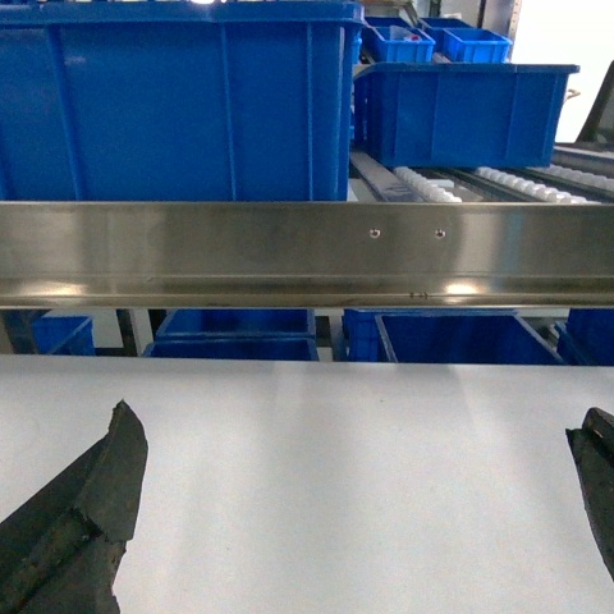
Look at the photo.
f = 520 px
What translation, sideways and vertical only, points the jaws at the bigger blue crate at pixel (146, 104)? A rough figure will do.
0.15 metres left / 0.01 metres up
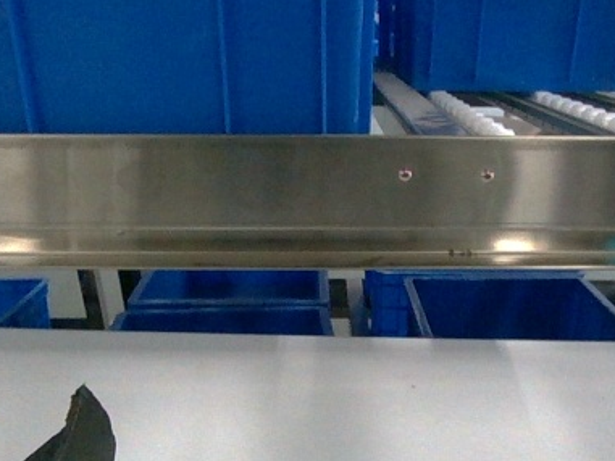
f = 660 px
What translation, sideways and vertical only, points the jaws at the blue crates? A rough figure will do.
0.14 metres left / 0.00 metres up
